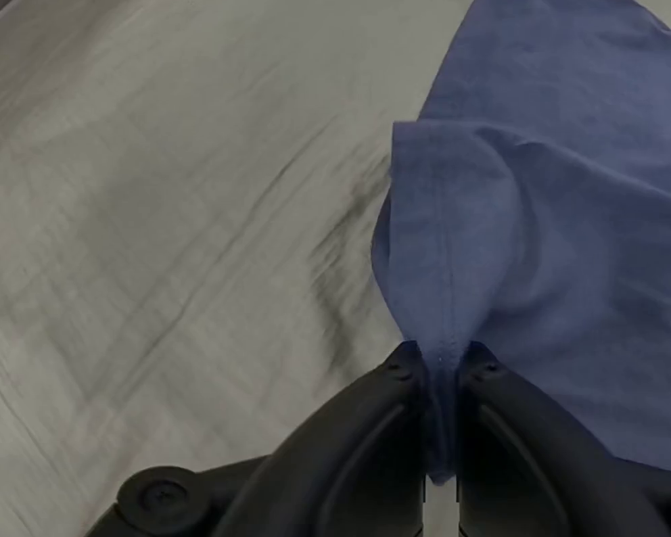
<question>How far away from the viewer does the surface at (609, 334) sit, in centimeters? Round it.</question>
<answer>13 centimeters.</answer>
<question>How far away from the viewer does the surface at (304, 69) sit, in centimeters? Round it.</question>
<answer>19 centimeters.</answer>
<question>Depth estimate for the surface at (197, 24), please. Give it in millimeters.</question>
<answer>211 millimeters.</answer>
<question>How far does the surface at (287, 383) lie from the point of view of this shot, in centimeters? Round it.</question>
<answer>14 centimeters.</answer>
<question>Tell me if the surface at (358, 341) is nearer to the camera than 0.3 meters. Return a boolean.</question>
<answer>True</answer>
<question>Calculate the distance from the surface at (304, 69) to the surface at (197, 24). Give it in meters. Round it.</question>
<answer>0.09 meters.</answer>
